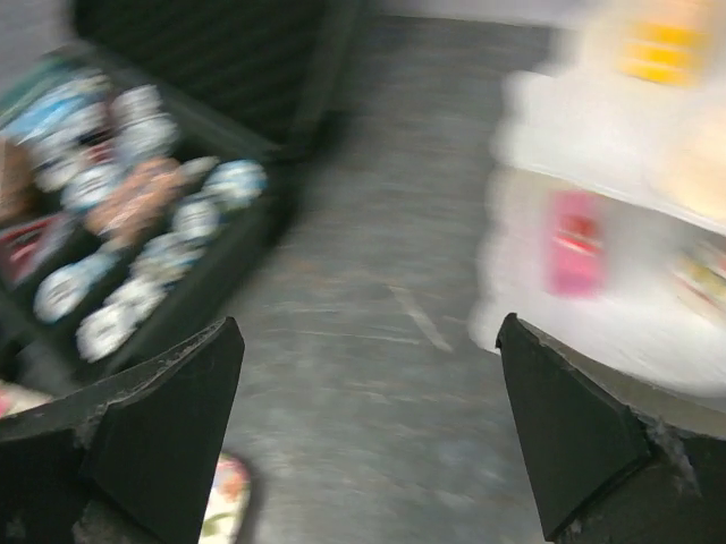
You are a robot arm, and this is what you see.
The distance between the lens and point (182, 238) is thirty-seven centimetres.
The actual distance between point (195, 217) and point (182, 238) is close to two centimetres.
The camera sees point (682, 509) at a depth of six centimetres.
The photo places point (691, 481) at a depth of six centimetres.
